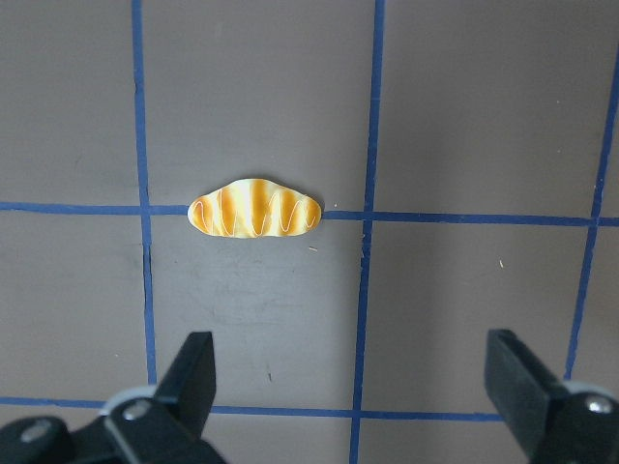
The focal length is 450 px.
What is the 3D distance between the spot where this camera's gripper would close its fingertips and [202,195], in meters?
0.335

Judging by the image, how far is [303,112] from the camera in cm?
45.6

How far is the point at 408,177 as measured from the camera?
0.468 meters

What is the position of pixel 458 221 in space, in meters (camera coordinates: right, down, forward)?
(0.149, -0.009, 0.478)

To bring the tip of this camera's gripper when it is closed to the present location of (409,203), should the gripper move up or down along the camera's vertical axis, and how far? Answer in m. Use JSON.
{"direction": "up", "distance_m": 0.067}

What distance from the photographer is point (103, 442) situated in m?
0.095

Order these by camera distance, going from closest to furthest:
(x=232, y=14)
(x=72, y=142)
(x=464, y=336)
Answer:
(x=232, y=14), (x=72, y=142), (x=464, y=336)

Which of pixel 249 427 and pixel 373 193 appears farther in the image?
pixel 249 427

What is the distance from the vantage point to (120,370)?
521mm

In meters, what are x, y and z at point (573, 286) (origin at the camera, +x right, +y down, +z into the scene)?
(0.278, 0.061, 0.491)

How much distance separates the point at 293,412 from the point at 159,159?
324 millimetres

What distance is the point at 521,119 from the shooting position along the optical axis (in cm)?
45.4

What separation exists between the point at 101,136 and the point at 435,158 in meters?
0.344

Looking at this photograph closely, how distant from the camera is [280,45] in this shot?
0.443m

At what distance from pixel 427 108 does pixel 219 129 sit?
21.1 cm

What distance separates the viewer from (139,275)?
49.6cm

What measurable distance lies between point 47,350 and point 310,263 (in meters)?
0.320

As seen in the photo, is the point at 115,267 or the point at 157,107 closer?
the point at 157,107

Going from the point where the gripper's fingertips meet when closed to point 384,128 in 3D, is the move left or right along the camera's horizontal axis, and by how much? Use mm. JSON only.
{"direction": "right", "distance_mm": 56}

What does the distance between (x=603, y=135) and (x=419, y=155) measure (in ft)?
0.609

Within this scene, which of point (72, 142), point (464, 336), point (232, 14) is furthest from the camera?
point (464, 336)

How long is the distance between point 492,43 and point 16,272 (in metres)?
0.554

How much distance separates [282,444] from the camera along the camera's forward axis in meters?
0.539

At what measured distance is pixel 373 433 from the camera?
0.534 m

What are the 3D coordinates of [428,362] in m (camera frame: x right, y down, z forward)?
(0.126, 0.150, 0.513)

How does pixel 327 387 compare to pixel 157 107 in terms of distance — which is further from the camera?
pixel 327 387

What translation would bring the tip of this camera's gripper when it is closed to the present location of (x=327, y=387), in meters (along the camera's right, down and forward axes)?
(0.000, 0.142, 0.363)
